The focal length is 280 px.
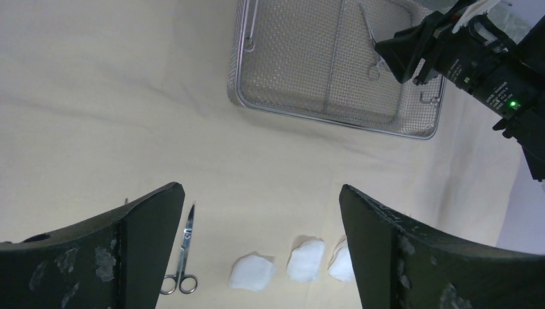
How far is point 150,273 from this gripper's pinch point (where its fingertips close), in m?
0.065

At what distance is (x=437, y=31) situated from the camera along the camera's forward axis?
318 mm

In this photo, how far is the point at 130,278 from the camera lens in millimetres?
94

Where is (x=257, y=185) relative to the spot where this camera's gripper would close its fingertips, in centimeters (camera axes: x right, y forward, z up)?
(-1.6, 27.1, -2.6)

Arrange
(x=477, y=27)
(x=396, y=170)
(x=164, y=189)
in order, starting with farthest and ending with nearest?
1. (x=396, y=170)
2. (x=477, y=27)
3. (x=164, y=189)

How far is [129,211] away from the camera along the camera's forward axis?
0.098m

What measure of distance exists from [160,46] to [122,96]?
77mm

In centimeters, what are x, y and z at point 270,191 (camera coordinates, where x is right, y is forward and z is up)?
(-0.2, 43.0, -5.4)

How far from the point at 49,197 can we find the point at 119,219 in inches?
12.42

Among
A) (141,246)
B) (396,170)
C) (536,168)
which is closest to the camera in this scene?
(141,246)

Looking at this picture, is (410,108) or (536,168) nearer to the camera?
(536,168)

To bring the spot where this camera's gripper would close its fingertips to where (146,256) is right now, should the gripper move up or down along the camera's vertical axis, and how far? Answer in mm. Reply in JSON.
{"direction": "down", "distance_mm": 21}

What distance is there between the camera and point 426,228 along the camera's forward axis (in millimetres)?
89

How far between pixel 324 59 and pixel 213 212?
0.947ft

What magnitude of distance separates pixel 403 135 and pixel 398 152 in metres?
0.099

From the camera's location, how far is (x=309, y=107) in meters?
0.437

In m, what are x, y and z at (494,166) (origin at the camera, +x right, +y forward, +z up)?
(0.524, 0.644, -0.024)

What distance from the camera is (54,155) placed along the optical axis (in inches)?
12.54

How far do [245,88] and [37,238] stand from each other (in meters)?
0.339

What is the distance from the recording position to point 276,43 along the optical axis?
40.3 cm

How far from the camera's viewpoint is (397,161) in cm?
52.4

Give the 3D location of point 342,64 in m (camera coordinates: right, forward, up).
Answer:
(0.114, 0.449, 0.150)

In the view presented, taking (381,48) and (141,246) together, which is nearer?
(141,246)

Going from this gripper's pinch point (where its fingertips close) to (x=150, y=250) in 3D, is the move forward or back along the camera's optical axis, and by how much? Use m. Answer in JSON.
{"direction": "back", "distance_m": 0.041}

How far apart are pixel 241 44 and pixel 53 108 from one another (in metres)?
0.227

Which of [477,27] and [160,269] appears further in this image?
[477,27]

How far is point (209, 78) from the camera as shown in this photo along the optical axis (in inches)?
14.64
